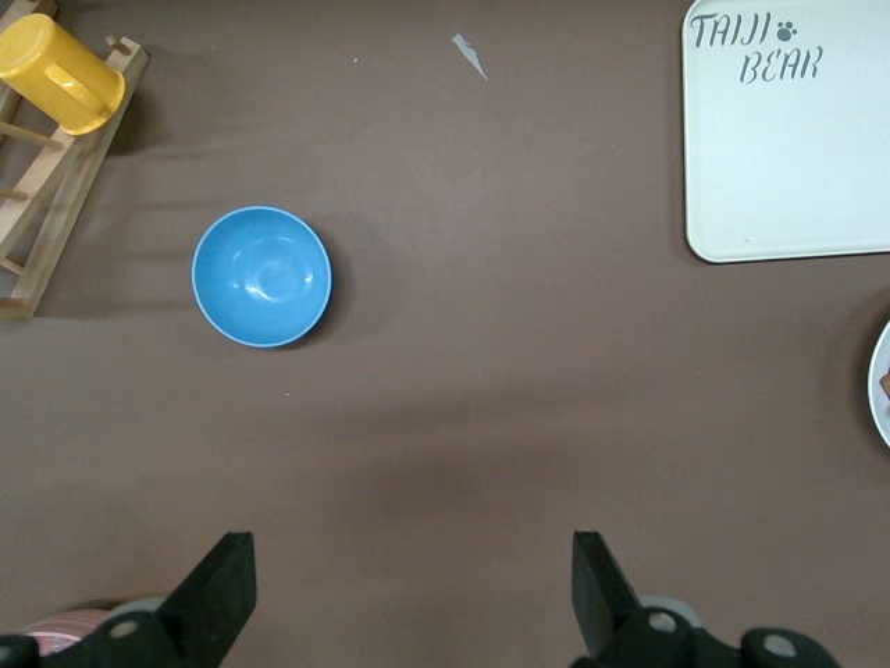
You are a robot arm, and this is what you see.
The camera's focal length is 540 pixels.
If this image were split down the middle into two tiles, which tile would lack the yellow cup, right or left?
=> right
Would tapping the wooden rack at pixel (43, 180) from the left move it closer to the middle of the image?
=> yes
